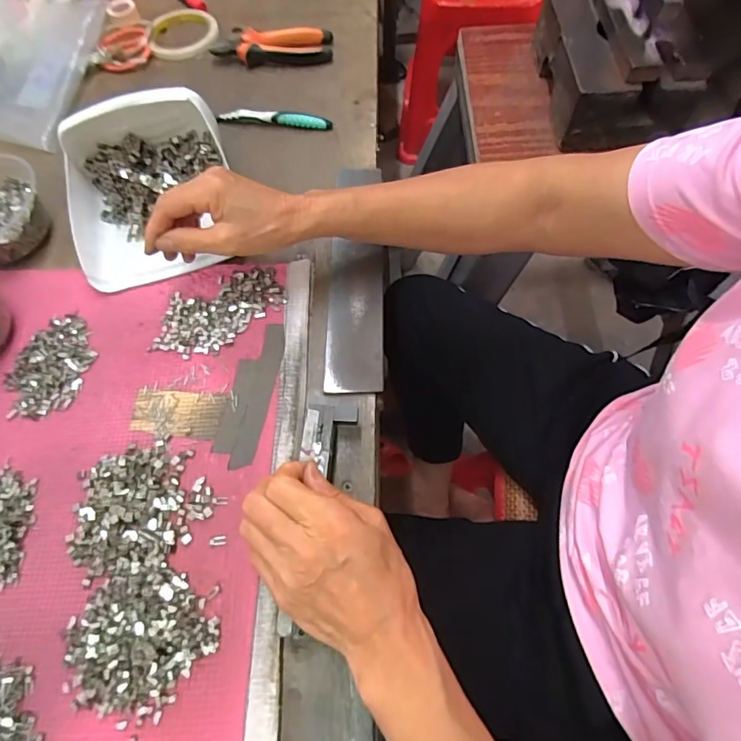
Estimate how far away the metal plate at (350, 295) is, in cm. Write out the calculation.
Opposite edges: (356, 169), (353, 395)
Actual size ≈ 21.3 cm
Size in pixels = √((356 − 353)² + (395 − 169)²) = 226 px
Focal length ≈ 490 px
Depth = focal length × actual size ÷ size in pixels = 490 × 21.3 ÷ 226 = 46.2 cm
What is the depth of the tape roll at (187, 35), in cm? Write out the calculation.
Opposite edges: (148, 33), (219, 33)
Actual size ≈ 9.5 cm
Size in pixels = 219 − 148 = 71 px
Depth = focal length × actual size ÷ size in pixels = 490 × 9.5 ÷ 71 = 65.6 cm
